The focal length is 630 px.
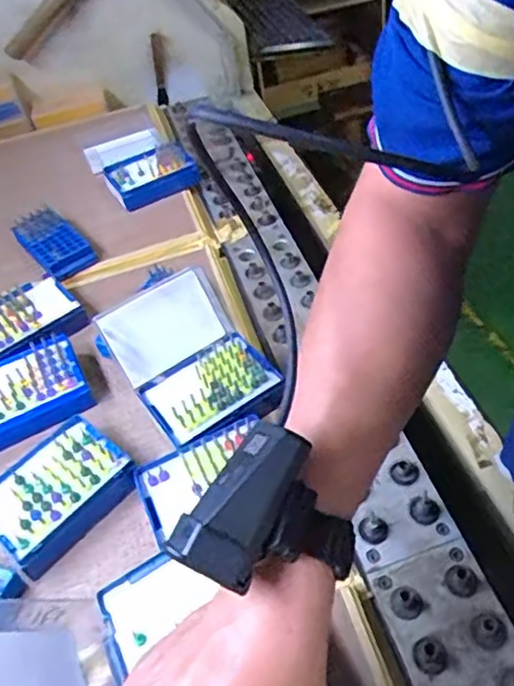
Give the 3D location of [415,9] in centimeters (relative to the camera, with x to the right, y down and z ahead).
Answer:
(7.2, -15.2, 27.5)

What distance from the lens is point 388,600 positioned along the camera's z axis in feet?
1.448

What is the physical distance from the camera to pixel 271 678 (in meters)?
0.282

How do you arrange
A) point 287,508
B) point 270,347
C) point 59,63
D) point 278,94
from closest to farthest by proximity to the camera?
point 287,508 < point 270,347 < point 59,63 < point 278,94

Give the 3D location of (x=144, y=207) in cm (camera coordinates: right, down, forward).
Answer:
(-14.3, -17.2, 79.9)

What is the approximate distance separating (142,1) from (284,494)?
0.981 meters

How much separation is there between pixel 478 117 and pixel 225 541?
221 millimetres

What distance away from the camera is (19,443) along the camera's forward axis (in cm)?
56.5

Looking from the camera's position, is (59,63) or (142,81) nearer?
(59,63)

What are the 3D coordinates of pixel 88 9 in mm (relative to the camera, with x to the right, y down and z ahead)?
(-269, -532, 988)

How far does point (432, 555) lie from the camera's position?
0.456 meters

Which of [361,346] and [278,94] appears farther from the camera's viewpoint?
[278,94]

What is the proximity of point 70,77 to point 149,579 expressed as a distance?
0.930 meters

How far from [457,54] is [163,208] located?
58.9cm

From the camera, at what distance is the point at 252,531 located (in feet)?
0.944

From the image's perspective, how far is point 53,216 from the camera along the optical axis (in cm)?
77.4

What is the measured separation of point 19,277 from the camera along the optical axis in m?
0.763

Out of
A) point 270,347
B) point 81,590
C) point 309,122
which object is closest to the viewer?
point 81,590

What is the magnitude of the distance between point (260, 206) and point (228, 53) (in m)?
0.465

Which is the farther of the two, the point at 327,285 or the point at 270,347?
the point at 270,347

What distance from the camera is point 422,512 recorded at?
18.67 inches

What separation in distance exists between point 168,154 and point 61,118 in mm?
327

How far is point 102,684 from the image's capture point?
0.423 meters
